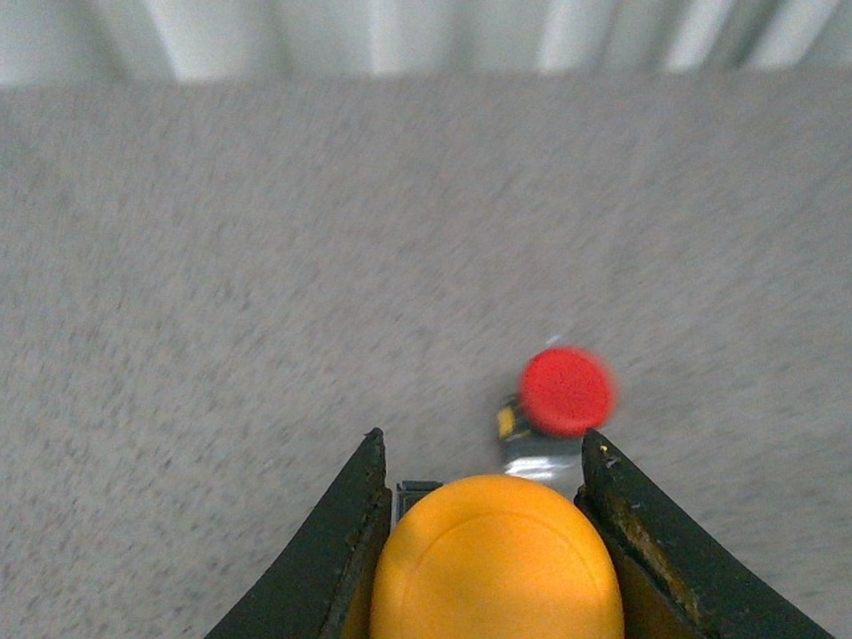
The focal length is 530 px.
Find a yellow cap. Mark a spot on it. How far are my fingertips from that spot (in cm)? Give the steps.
Where the fingertips would meet: at (472, 439), depth ≈ 10.2 cm
Yellow cap: at (495, 558), depth ≈ 7.5 cm
Forward = object depth − fingertip depth = 7.5 − 10.2 = -2.7 cm
Right of the fingertips ≈ 0.1 cm
Down from the fingertips ≈ 1.1 cm
Straight-line distance = √(forward² + right² + down²) = √((-2.7)² + 0.1² + 1.1²) = 2.9 cm
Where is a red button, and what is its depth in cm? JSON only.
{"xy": [565, 396], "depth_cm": 20.9}
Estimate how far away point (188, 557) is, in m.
0.240
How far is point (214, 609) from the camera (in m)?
0.229
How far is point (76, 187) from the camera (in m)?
0.361
